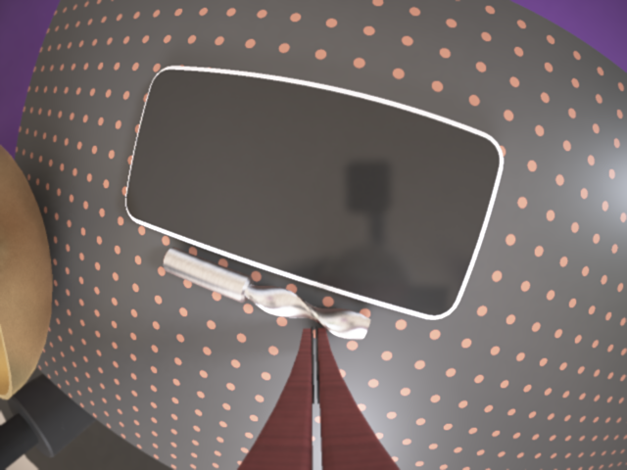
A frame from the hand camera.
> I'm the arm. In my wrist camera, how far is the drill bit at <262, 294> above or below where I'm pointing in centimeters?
1.9 cm up.
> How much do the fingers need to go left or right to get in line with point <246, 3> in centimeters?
3.0 cm left.
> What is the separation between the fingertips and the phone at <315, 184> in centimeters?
6.1 cm.
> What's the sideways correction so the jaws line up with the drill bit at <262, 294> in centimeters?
2.0 cm left.
